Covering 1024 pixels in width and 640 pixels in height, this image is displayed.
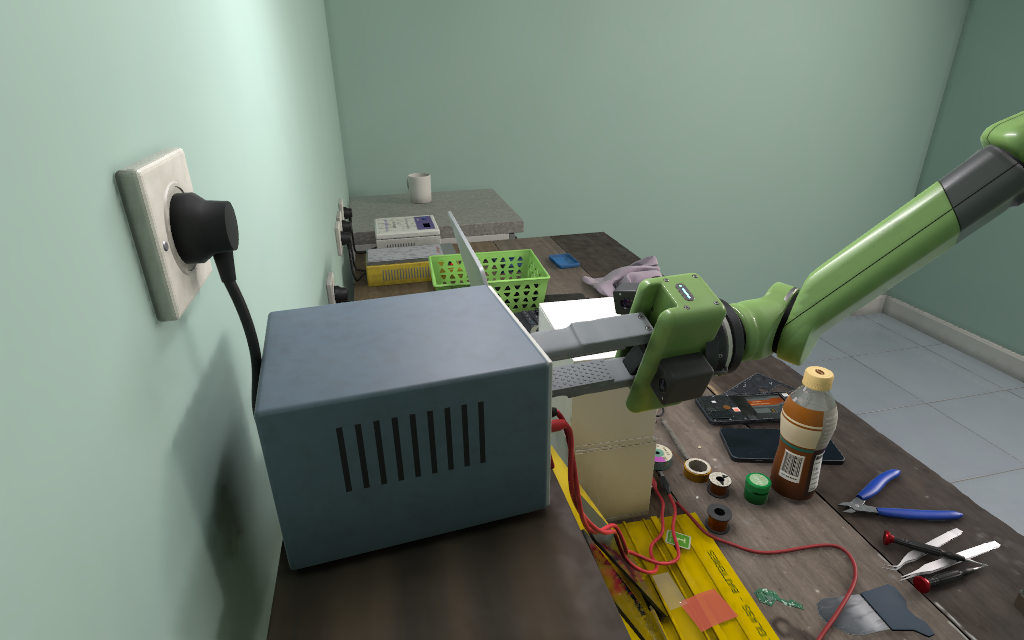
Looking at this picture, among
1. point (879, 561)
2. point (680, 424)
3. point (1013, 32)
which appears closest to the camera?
point (879, 561)

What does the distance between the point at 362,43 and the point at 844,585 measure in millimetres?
2083

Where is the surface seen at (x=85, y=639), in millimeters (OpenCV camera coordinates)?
(-133, 100, 179)

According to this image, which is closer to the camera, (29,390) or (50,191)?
(29,390)

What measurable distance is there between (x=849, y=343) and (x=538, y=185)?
5.599 feet

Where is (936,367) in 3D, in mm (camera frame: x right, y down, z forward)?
(1889, 211, 2557)

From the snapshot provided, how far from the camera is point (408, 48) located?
81.21 inches

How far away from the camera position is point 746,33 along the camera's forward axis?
2.325 meters

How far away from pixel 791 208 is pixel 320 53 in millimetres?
2191

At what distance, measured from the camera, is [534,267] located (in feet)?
4.439

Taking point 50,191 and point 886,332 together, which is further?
point 886,332

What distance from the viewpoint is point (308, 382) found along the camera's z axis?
0.950 feet

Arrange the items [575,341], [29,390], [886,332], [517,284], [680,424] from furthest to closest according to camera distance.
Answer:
[886,332] → [517,284] → [680,424] → [575,341] → [29,390]

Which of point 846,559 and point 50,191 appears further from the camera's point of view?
point 846,559

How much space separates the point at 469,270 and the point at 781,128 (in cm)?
210.2

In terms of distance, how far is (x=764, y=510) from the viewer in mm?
722

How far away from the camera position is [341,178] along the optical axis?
6.087 feet

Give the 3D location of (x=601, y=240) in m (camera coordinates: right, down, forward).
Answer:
(0.275, -0.244, 1.767)

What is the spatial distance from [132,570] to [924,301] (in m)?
3.440

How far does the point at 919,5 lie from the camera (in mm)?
2449

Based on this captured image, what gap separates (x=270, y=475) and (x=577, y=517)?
308 mm

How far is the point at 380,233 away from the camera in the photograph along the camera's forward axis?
4.979ft

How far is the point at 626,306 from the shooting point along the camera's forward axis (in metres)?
0.514
